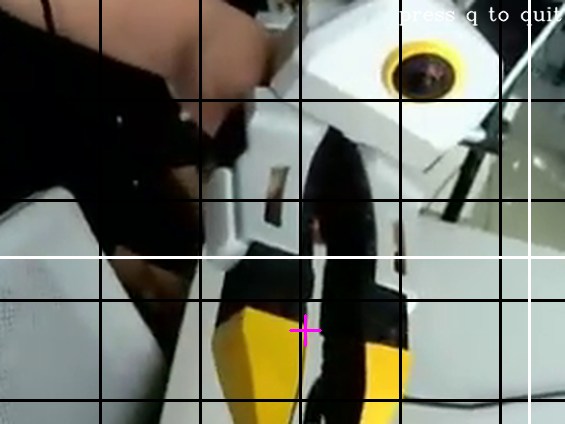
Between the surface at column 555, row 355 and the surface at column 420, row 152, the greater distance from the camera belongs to the surface at column 555, row 355.
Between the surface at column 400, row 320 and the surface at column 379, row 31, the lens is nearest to the surface at column 379, row 31.
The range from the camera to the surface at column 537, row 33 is 463mm.
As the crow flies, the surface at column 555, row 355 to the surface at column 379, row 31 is 483mm.
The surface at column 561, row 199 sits 2871mm from the camera.
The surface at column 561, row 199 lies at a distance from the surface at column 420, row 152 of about 3431mm.
